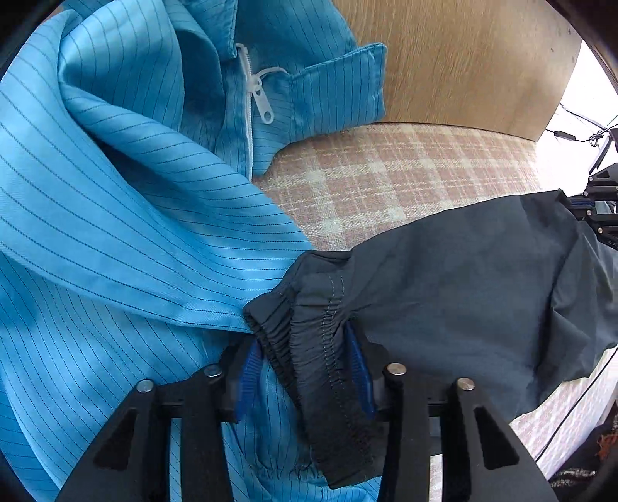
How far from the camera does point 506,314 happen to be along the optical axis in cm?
11.4

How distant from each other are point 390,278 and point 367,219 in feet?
0.152

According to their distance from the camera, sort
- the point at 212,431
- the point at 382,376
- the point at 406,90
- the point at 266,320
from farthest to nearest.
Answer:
the point at 406,90, the point at 266,320, the point at 382,376, the point at 212,431

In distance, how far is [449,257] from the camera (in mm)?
126

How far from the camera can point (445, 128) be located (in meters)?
0.173

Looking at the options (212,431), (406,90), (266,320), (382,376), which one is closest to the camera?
(212,431)

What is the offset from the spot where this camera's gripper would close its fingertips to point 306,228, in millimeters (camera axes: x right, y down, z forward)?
(1, -54, 19)

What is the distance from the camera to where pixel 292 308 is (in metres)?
0.109

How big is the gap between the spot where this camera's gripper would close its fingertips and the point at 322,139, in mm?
132

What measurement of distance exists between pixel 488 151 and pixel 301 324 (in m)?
0.241

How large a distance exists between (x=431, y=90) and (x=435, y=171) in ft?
0.241

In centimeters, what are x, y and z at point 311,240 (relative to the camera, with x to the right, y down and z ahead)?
(0.4, -1.2, 14.8)

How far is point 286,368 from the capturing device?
103mm

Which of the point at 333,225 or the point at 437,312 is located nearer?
the point at 437,312

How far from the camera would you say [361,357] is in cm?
8.3

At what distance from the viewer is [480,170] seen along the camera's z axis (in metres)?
0.163

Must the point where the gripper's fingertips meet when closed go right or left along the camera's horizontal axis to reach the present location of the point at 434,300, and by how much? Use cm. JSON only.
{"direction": "right", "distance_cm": 7.4}

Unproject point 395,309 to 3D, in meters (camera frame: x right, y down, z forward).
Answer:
(0.048, 0.027, 0.119)

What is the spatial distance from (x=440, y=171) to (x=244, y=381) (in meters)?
0.195

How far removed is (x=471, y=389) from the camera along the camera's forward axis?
5.4 centimetres

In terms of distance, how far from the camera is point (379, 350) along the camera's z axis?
0.282 feet

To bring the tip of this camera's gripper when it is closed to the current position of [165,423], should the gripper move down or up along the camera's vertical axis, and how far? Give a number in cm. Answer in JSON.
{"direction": "down", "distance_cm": 2.0}

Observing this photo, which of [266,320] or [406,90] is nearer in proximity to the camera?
[266,320]

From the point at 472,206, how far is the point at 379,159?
0.084 m

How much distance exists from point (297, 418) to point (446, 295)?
0.107 meters

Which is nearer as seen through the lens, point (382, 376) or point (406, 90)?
point (382, 376)

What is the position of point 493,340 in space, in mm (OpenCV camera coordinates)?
(123, 53, 112)
